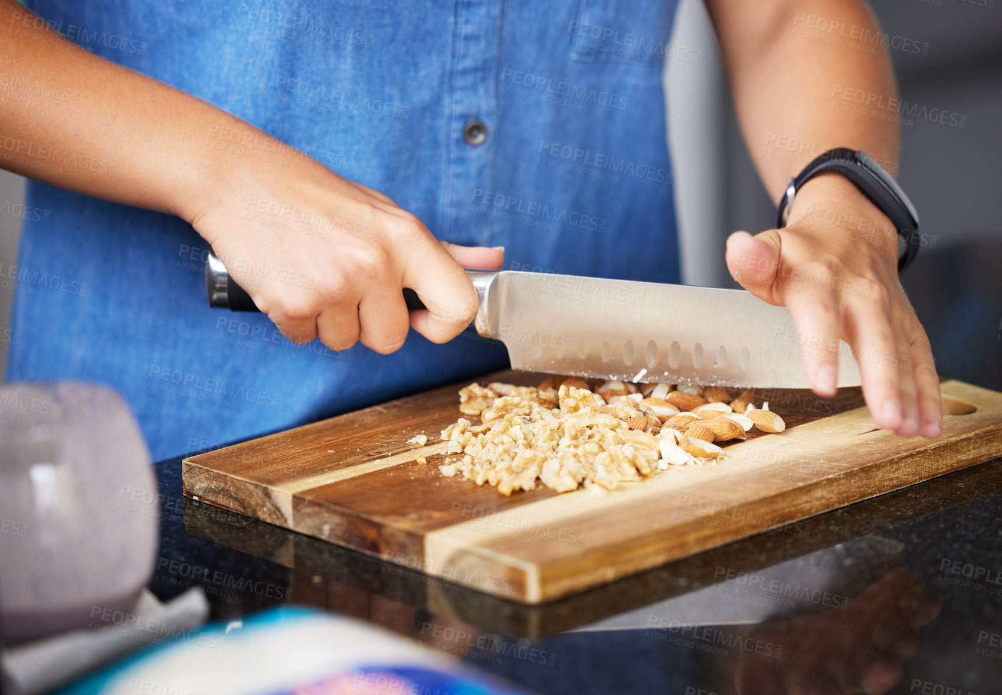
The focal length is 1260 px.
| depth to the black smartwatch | 0.592 meters |
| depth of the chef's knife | 0.579 meters |
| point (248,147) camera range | 0.521 meters |
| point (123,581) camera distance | 0.368 meters |
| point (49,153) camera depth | 0.512 meters |
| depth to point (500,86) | 0.649 meters |
